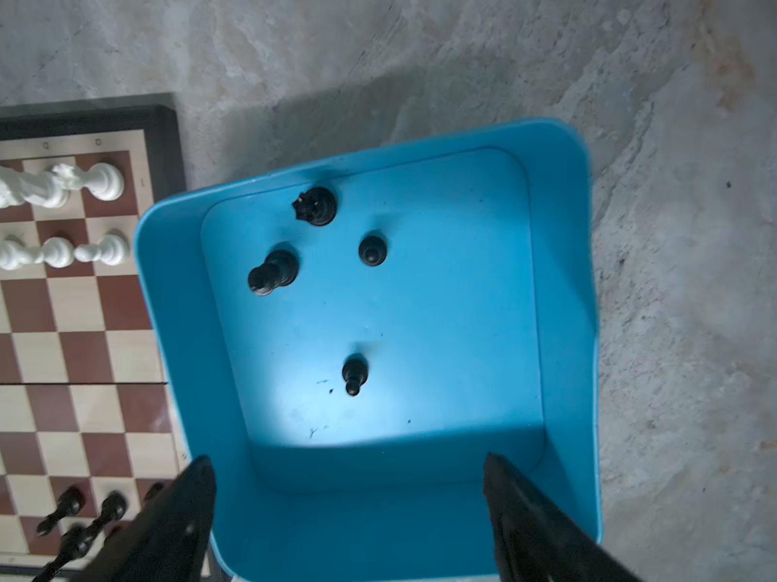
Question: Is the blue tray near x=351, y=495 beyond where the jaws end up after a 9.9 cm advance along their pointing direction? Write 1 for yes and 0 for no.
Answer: 0

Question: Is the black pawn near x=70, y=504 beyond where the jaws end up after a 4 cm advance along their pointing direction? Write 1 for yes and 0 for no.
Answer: 1

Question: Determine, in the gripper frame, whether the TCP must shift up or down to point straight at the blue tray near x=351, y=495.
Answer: Down.

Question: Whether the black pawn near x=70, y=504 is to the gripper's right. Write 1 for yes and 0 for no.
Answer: 0

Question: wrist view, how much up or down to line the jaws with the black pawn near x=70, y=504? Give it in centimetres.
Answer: Down 12.7 cm.

